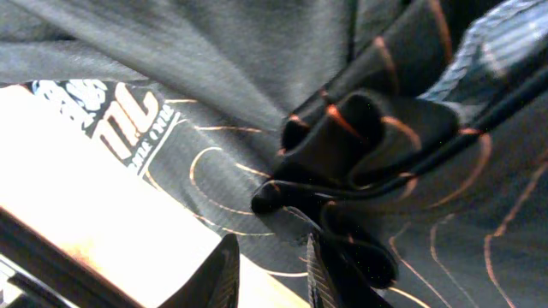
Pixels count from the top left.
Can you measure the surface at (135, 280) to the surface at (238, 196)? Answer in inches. 4.7 in
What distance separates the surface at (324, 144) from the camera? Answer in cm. 8.1 cm
